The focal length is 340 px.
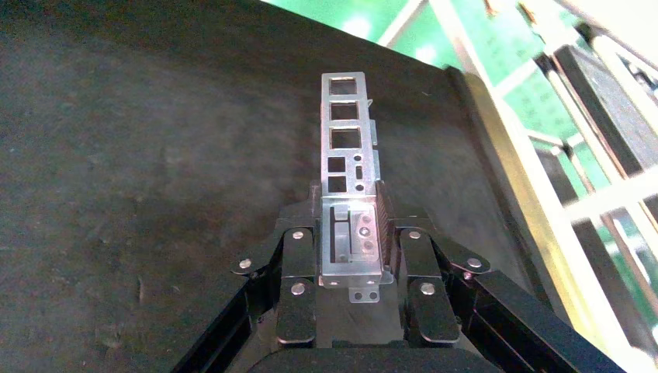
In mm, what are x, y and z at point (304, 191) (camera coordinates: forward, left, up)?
(209, 16, -1)

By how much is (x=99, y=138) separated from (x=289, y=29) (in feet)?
0.571

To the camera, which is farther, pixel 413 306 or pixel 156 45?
pixel 156 45

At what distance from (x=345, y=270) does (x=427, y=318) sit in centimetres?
6.6

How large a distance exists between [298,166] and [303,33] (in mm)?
132

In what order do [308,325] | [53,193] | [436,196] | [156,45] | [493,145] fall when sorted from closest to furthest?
[308,325] < [53,193] < [156,45] < [436,196] < [493,145]

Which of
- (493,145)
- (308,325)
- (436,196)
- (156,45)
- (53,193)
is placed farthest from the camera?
(493,145)

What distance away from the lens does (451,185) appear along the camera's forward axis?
310mm

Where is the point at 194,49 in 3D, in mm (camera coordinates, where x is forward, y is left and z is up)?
(207, 83, 87)

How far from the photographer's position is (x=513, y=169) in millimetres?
387

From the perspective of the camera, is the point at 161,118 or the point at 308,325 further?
the point at 161,118

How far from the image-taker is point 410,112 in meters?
0.324

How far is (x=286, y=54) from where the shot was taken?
0.254 m

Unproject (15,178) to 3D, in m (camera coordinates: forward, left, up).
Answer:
(0.130, 0.122, 0.005)

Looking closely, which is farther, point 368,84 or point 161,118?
point 368,84

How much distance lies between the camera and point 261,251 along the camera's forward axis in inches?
4.51

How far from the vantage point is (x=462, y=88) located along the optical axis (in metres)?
0.413

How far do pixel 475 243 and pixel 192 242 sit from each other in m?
0.235

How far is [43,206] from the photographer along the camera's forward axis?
0.131 m

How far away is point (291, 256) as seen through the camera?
0.112m

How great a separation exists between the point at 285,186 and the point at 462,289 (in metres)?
0.122

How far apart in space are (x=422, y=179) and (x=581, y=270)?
27.5 centimetres

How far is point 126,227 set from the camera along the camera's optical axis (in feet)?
0.472
